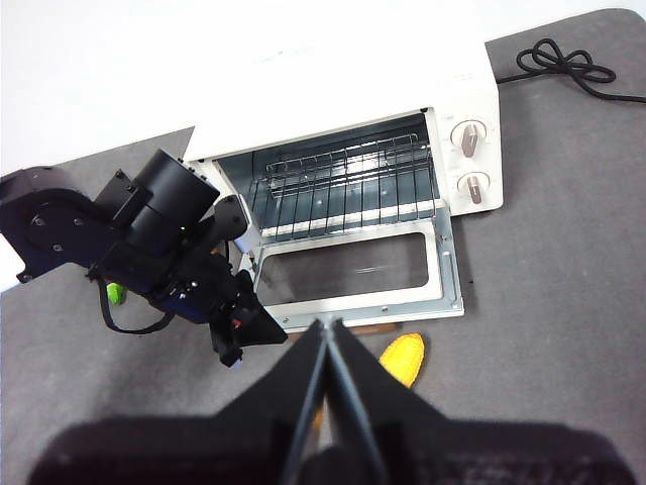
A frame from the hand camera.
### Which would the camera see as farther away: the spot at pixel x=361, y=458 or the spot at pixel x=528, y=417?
The farther one is the spot at pixel x=528, y=417.

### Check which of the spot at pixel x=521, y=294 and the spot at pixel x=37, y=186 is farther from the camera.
the spot at pixel x=521, y=294

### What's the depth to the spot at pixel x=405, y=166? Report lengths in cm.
It's 65.5 cm away.

